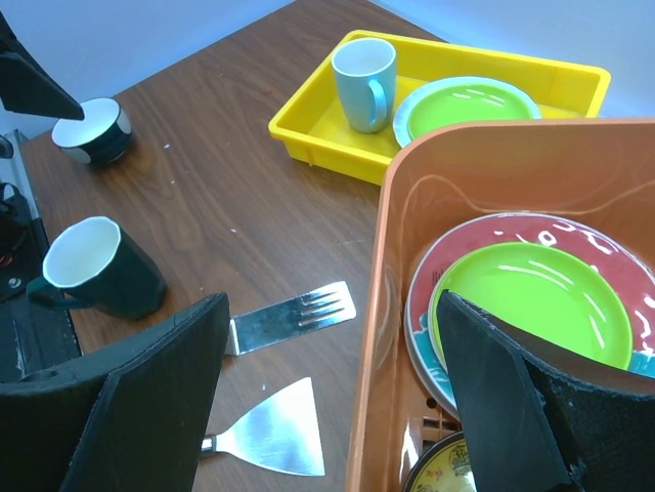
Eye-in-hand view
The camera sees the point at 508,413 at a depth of 8.8cm.
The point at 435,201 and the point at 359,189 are 16.2cm apart.
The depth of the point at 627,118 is 30.4cm.
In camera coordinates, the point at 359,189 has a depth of 53.1cm.
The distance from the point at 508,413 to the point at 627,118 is 31.6cm.
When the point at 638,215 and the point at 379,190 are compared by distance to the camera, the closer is the point at 638,215.
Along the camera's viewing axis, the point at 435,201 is 38.6cm out.
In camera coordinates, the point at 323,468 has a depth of 36.2cm.
